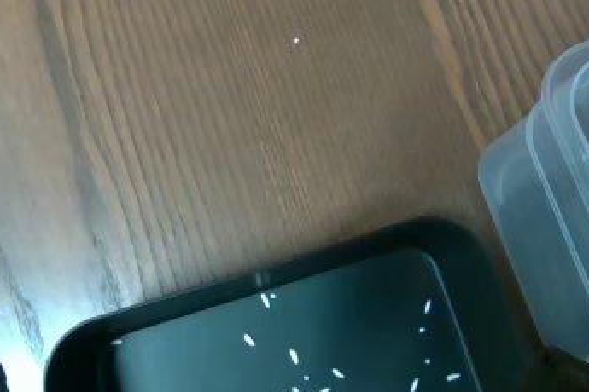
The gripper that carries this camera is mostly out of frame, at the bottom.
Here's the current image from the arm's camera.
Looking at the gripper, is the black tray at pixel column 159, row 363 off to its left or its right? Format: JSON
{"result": "left"}

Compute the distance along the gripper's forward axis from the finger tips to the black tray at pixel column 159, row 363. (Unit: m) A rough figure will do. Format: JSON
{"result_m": 0.12}

